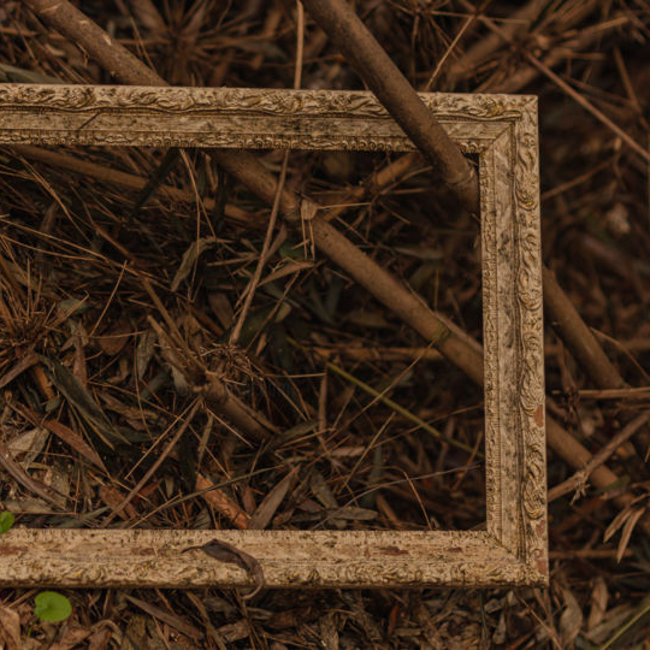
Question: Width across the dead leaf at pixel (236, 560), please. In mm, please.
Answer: I'd put it at 10mm.

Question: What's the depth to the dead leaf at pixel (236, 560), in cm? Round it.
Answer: 58cm from the camera.

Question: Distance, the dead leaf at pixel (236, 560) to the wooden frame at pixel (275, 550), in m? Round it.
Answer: Estimated: 0.03m.

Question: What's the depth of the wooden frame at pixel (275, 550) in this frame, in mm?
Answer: Roughly 583mm.

